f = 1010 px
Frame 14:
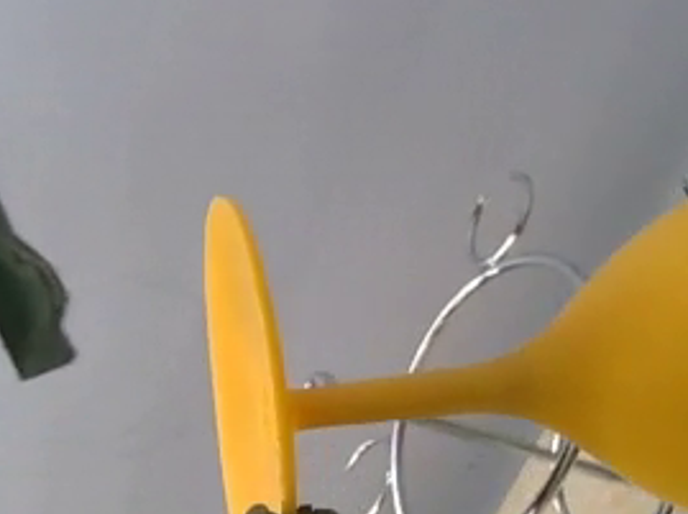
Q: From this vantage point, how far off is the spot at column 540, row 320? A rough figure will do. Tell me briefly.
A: The spot at column 540, row 320 sits about 811 mm away.
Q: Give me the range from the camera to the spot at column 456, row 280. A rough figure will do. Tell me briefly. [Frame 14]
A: I'd say 783 mm.
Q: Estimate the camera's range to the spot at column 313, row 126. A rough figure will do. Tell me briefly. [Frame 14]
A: 720 mm, roughly.
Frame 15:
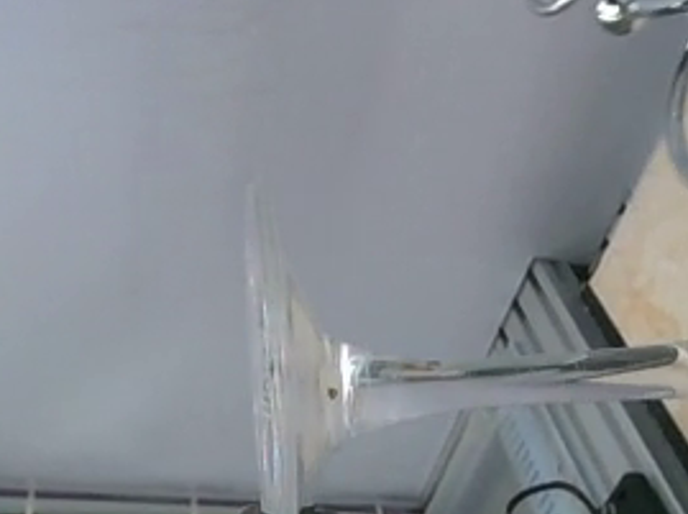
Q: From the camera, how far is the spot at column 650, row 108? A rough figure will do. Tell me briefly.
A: Maybe 715 mm.
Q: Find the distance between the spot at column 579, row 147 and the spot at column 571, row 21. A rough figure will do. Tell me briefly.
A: Just about 96 mm.
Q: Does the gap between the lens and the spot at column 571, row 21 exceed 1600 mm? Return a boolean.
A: false
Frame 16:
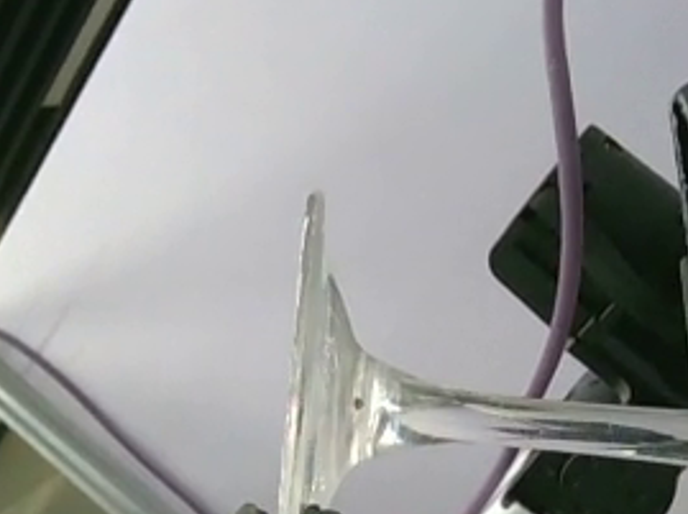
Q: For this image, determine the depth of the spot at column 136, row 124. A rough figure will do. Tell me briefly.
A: About 869 mm.
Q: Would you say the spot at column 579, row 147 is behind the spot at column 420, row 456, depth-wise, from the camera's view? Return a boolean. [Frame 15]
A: false
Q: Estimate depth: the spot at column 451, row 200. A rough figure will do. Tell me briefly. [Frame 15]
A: 738 mm, roughly.
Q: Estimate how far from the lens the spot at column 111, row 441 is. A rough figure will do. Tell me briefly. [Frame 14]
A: Looks like 764 mm.
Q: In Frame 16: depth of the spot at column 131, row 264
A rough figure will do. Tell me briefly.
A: I'd say 901 mm.
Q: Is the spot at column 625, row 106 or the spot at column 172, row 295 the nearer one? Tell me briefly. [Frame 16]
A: The spot at column 625, row 106 is closest.
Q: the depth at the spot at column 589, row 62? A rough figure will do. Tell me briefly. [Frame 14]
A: It's 750 mm away.
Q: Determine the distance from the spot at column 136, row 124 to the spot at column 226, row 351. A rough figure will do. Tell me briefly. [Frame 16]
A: 210 mm or so.
